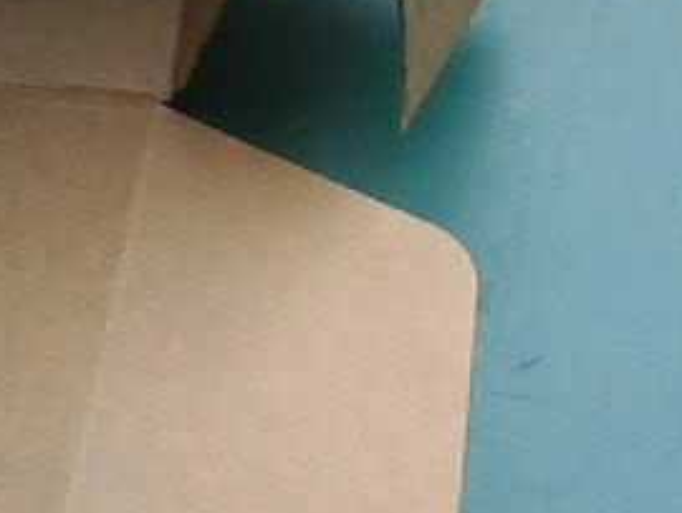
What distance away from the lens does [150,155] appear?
36.6 centimetres

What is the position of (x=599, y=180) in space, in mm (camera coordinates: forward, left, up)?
(371, -78, 23)

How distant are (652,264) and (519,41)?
0.09m

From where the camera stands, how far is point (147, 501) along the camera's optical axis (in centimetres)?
31.7

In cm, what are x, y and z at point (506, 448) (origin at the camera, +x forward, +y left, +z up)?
(32.9, -4.4, -5.1)

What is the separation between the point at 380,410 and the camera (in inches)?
13.08

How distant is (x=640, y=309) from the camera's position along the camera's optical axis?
13.80 inches

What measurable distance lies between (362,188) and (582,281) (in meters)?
0.07

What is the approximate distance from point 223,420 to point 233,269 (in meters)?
0.04

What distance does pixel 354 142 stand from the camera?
1.232ft

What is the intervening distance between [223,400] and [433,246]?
0.08 metres

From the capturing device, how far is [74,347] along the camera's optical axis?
0.34 m

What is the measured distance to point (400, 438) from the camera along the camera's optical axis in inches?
12.95

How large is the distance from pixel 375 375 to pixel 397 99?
0.304 feet

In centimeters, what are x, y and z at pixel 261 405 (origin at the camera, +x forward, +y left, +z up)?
(33.1, 2.1, -4.0)

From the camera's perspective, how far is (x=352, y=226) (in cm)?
35.9

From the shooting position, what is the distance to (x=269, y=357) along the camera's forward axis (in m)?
0.34

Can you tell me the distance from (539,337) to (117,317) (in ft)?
0.38
